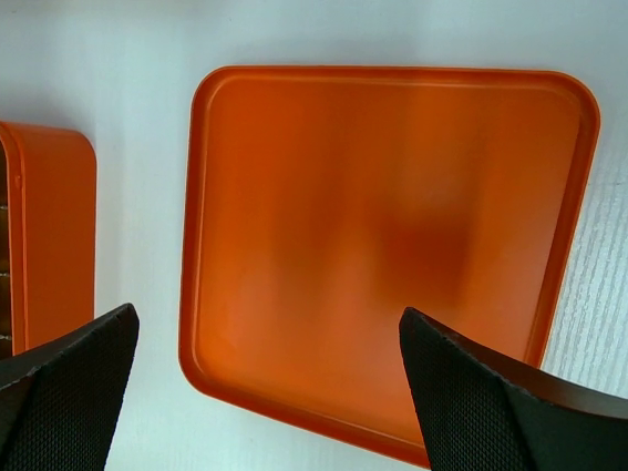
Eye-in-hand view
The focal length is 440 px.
[request] how wide is the orange lid, more than 5 inches? Yes or no?
[reply] Yes.
[request] What depth does the camera see the orange lid at? No need to be exact.
[reply] About 8 inches.
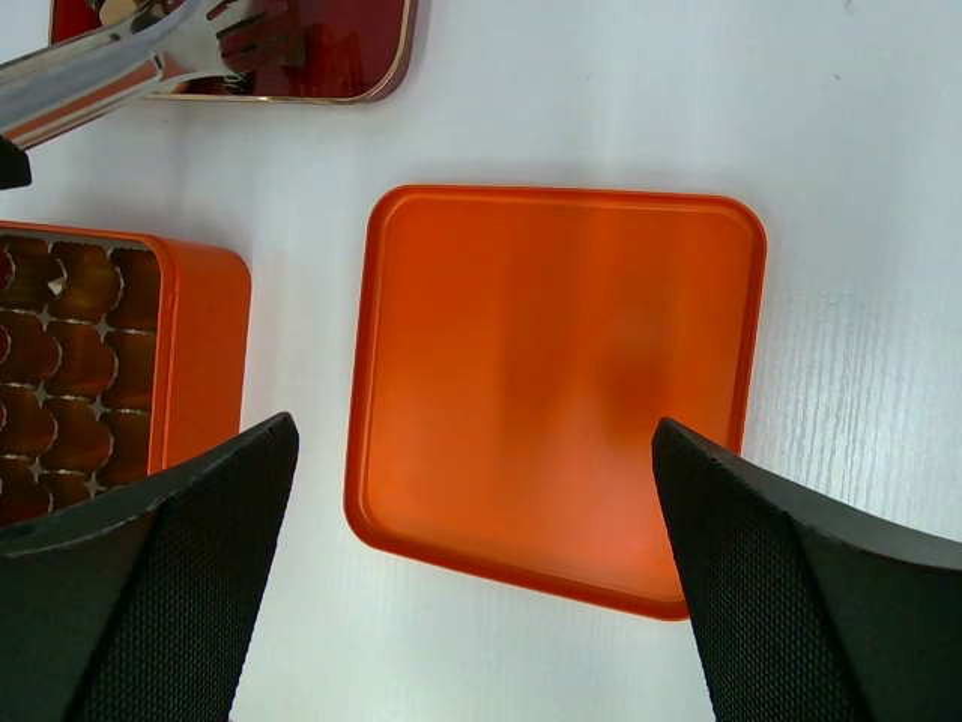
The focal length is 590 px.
[request] how wide is the flat orange lid, more than 4.5 inches? Yes or no?
[reply] Yes.
[request] What depth does the camera see the flat orange lid at? No need to be exact.
[reply] About 11 inches.
